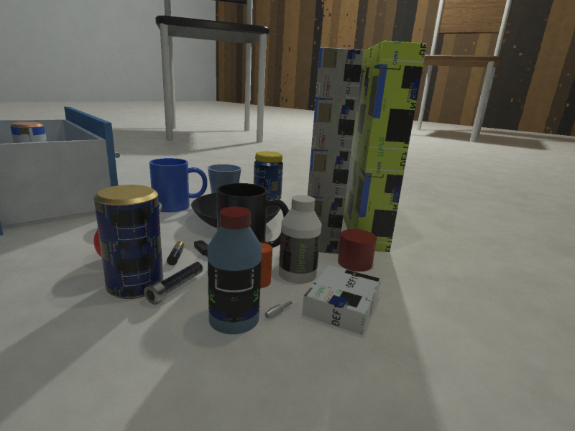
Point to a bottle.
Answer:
[234, 274]

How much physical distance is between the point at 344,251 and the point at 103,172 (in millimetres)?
449

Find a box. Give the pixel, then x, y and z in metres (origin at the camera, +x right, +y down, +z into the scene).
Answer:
(342,299), at (0.061, 0.093, 0.394)

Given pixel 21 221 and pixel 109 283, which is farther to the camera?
pixel 21 221

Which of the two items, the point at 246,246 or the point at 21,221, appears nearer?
the point at 246,246

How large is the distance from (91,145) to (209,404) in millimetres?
504

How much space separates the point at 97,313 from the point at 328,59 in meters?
0.415

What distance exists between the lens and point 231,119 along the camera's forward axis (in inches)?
96.31

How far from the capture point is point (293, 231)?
447 millimetres

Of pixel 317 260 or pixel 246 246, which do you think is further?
pixel 317 260

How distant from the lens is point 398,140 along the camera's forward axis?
51.8 centimetres

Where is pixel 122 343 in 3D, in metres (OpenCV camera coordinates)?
(-0.160, 0.125, 0.346)

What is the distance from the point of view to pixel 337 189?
0.526 metres

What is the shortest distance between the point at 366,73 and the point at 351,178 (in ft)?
0.587

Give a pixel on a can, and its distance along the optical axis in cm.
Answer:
(129,238), 38.7 cm

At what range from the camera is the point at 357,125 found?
627mm

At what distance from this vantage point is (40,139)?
26.85 inches

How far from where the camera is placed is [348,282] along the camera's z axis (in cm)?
42.8

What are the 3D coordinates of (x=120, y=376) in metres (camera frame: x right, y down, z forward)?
(-0.145, 0.139, 0.309)

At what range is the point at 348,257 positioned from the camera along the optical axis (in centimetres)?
50.9
